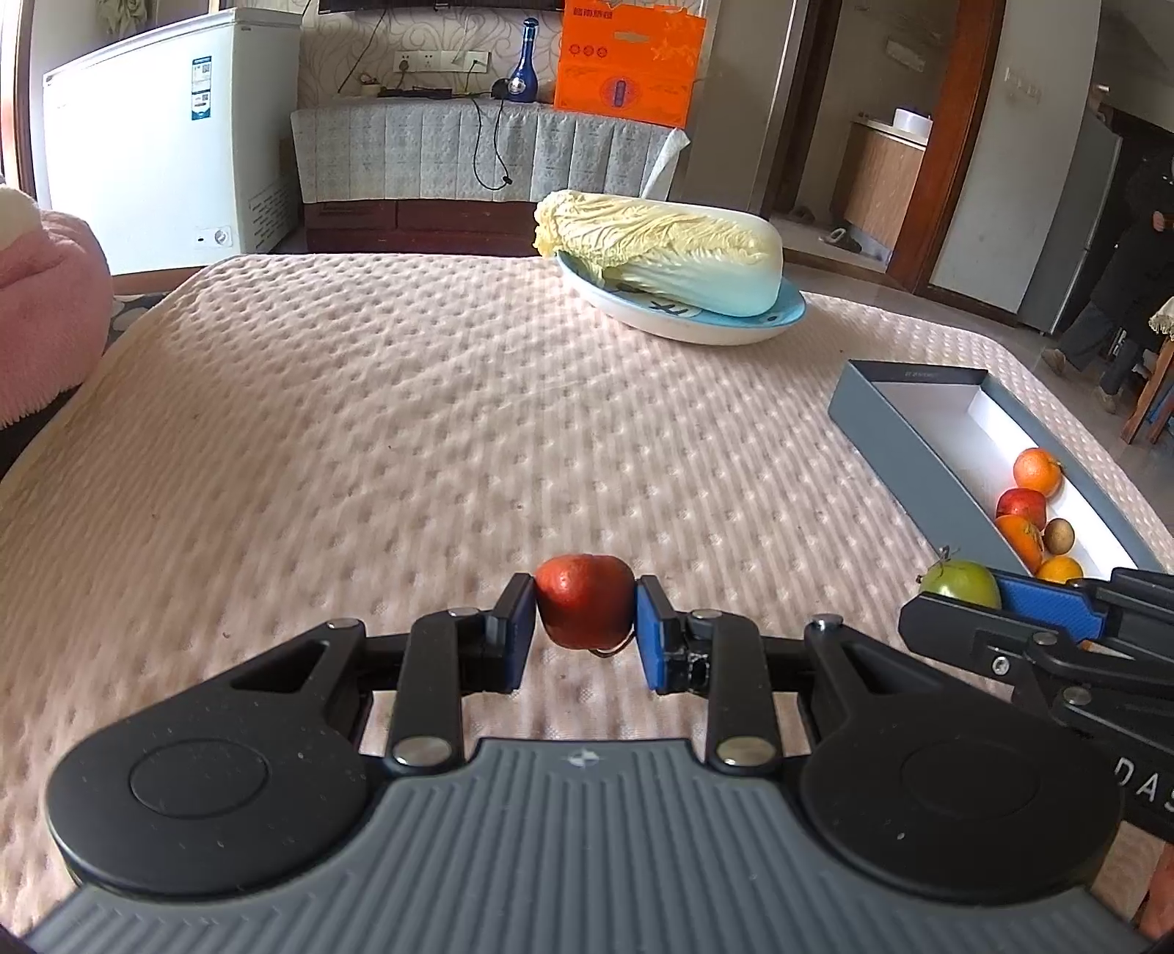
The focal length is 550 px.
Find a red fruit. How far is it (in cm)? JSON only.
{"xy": [585, 594], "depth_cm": 14.4}
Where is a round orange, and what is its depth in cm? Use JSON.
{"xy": [1017, 528], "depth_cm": 22.5}
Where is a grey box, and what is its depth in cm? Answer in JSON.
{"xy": [894, 442], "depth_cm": 28.1}
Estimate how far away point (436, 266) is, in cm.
43.9
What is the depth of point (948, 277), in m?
2.29
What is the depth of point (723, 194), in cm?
196.6
